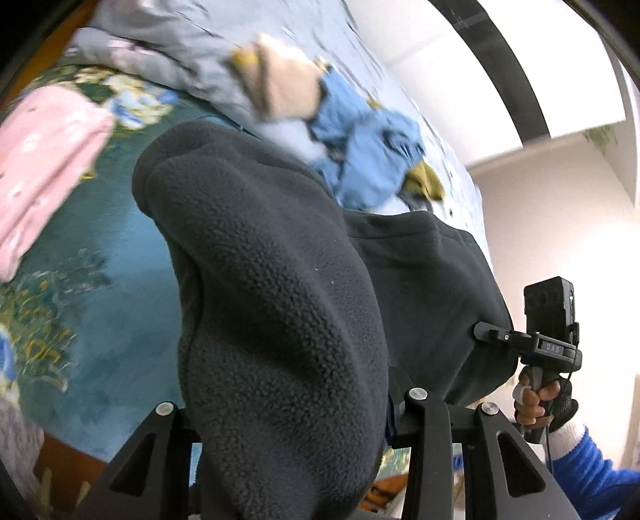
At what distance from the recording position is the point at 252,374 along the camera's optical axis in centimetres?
6.2

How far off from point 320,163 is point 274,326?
54.6 cm

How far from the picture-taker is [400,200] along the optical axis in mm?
700

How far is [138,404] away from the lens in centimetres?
24.8

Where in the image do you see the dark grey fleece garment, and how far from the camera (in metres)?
[279, 288], 0.063 metres

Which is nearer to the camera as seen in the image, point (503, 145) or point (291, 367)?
point (291, 367)

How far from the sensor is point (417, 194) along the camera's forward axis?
679mm

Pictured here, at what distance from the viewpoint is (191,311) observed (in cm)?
6.8

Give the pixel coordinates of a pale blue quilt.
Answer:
(192, 43)

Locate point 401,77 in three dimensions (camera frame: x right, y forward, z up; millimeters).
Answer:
(497, 1106, 1250)

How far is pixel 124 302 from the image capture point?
0.269m

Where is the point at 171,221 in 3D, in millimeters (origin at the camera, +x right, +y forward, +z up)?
(-44, 61, 16)

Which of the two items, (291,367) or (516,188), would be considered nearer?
(291,367)

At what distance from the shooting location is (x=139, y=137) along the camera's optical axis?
0.299 m

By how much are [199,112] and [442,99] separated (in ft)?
4.903

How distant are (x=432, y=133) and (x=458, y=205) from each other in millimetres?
519

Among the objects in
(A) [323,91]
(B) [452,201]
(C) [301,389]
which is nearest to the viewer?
(C) [301,389]

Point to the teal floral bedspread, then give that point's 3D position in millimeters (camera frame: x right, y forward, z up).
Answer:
[119,248], at (-301, 273, 41)

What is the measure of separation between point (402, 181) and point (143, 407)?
0.765m

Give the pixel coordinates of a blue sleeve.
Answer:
(591,471)

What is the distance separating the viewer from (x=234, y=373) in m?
0.061
